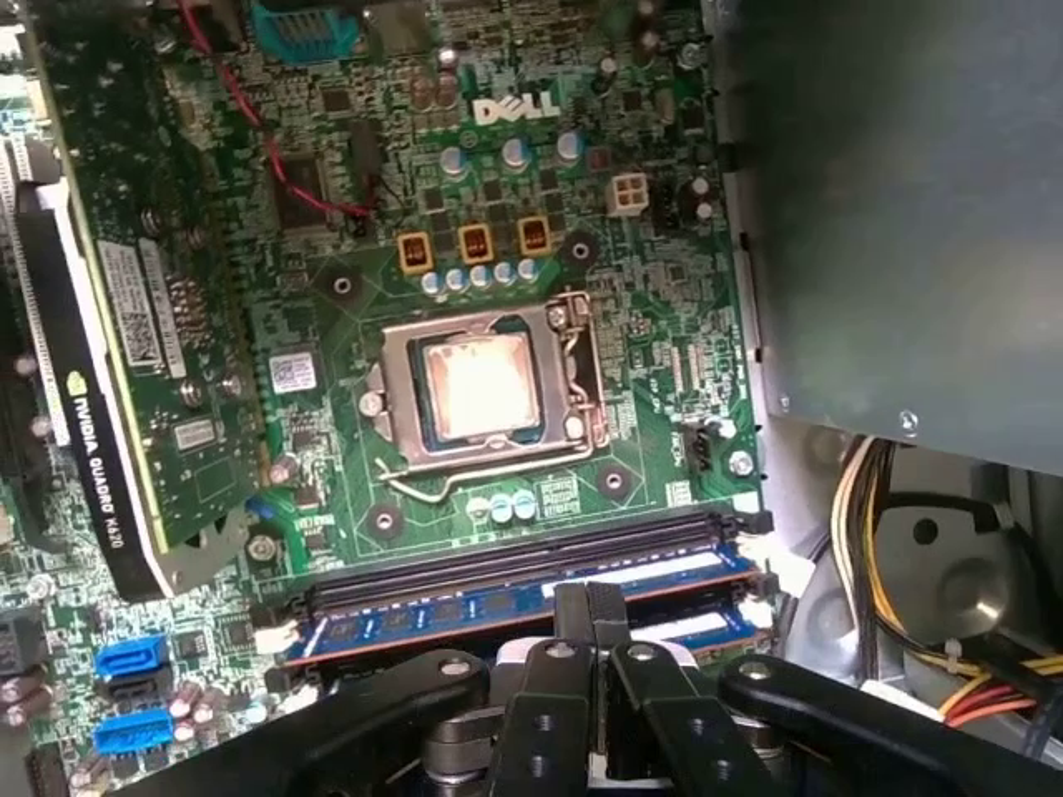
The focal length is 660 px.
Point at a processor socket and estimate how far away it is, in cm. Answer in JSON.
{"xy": [492, 389], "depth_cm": 20.6}
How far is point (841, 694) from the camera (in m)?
0.101
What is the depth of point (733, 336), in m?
0.217
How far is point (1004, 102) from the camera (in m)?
0.114
